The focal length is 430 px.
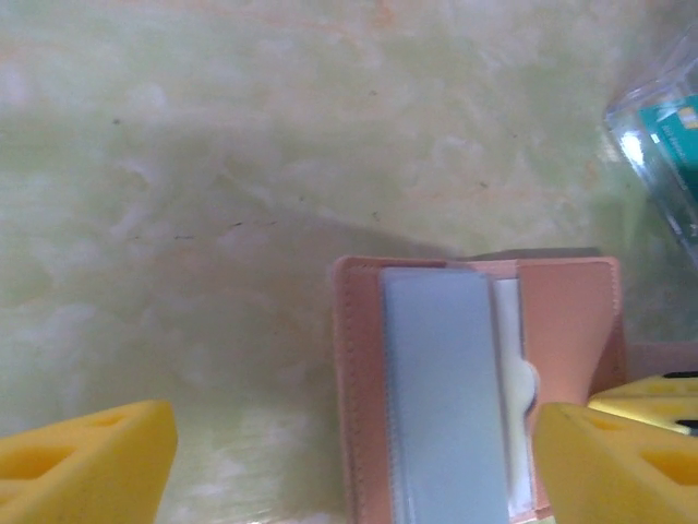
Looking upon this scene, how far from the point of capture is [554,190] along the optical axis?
196mm

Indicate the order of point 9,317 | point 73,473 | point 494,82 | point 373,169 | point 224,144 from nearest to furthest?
1. point 73,473
2. point 9,317
3. point 224,144
4. point 373,169
5. point 494,82

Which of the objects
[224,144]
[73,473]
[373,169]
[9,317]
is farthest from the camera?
[373,169]

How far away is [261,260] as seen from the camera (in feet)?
0.469

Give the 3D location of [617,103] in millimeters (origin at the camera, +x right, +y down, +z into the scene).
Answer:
(138, -81, 217)

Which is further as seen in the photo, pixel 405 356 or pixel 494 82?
pixel 494 82

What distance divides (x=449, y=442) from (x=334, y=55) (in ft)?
0.481

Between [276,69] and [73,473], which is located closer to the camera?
[73,473]

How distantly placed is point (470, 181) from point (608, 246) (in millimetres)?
84

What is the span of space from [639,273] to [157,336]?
0.725 ft

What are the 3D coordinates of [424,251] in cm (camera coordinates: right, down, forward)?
(2.9, -0.4, 16.7)

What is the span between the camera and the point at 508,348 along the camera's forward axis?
17.1cm

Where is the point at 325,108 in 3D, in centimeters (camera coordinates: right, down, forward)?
(-0.9, -5.6, 15.7)

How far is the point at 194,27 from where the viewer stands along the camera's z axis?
0.142 metres

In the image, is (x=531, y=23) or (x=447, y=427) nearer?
(x=447, y=427)

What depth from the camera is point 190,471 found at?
0.129m

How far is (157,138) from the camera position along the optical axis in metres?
0.134

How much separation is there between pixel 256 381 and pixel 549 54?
0.198 meters

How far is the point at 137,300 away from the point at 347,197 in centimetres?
7.7

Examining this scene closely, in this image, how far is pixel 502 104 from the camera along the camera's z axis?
189 mm

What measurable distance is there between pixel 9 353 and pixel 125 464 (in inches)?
2.55

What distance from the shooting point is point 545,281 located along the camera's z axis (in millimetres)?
183

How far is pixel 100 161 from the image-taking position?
5.02 inches
